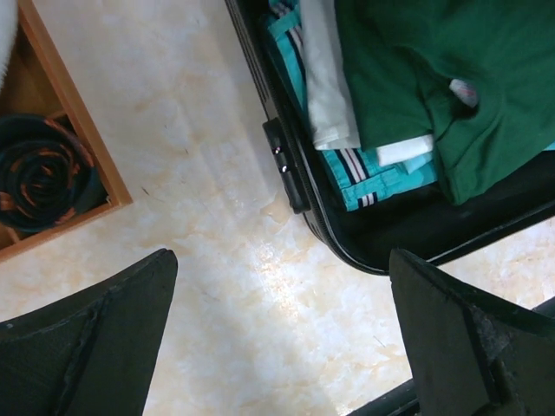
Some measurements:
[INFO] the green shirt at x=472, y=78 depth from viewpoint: 0.27 meters
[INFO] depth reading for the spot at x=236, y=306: 0.39 meters
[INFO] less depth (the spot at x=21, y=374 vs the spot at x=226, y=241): the spot at x=21, y=374
